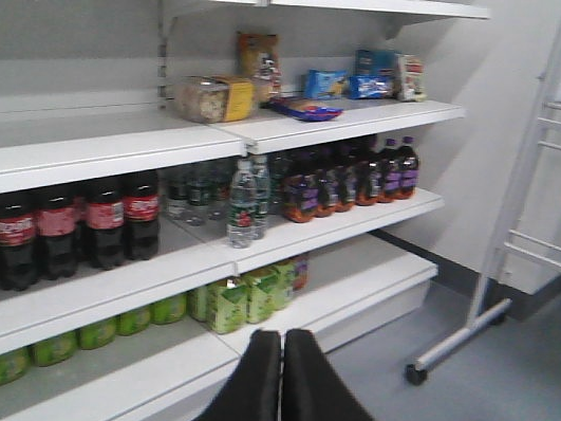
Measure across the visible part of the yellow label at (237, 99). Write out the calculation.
Real size ≈ 9.9 cm
Edges: (231, 76), (242, 118)
Size in the image = √((242 - 231)² + (118 - 76)²) = 43 px
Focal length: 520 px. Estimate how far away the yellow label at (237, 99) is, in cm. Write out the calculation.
Distance from the camera = focal length · real size / size in the image = 520 · 9.9 / 43 = 119.7 cm
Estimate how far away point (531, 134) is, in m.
1.384
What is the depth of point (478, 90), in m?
1.813
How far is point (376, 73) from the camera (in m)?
1.721
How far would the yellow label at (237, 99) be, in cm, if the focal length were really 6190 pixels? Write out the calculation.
Distance from the camera = focal length · real size / size in the image = 6190 · 9.9 / 43 = 1425.1 cm
